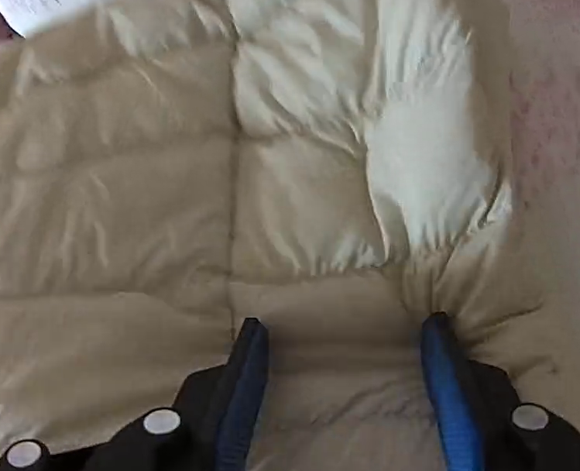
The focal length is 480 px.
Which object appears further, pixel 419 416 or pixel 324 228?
pixel 324 228

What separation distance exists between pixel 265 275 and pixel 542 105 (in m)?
0.117

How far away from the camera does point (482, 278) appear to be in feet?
0.353

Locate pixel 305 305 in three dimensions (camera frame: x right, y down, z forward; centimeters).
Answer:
(0.4, 1.9, 12.7)

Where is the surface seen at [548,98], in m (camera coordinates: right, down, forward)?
(0.096, -0.051, 0.154)

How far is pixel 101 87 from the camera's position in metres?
0.183

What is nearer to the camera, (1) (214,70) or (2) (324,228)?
(2) (324,228)

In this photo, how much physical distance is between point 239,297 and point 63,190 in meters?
0.083

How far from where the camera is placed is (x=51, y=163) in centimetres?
17.2

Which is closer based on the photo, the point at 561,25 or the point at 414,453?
the point at 414,453

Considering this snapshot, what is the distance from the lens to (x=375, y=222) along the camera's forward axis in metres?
0.132

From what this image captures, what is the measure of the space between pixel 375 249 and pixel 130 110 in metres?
0.111

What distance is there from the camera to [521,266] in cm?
10.7

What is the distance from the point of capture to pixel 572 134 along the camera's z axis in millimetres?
143

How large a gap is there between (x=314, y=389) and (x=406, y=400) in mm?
23

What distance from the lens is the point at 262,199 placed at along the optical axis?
5.83 inches

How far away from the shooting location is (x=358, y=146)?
144 millimetres

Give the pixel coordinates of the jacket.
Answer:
[438, 156]
